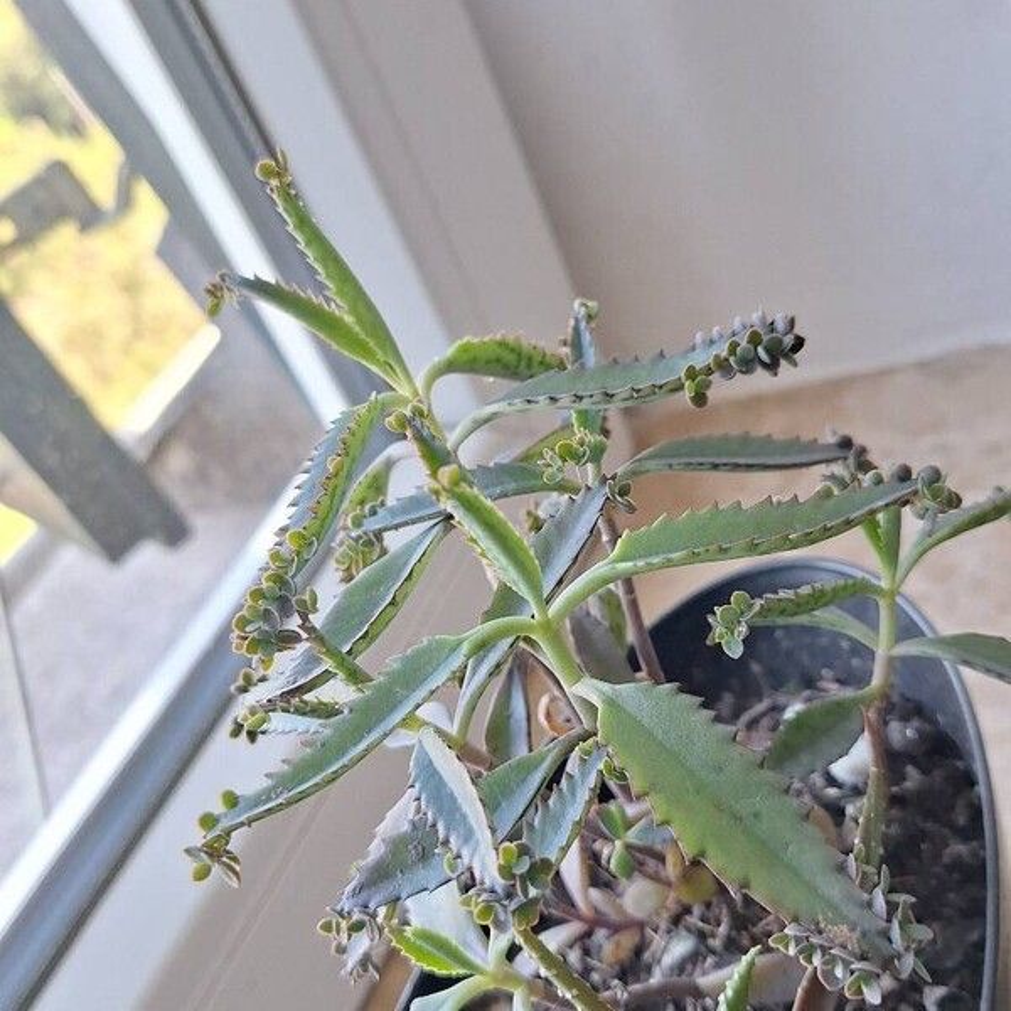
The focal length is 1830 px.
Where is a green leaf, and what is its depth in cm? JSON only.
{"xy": [735, 533], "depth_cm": 43.2}
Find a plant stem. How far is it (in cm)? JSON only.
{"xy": [875, 735], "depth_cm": 52.1}
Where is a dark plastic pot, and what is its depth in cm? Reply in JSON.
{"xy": [828, 656], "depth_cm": 61.8}
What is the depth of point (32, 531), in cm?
73.1
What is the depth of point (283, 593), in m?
0.435
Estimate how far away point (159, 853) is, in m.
0.603
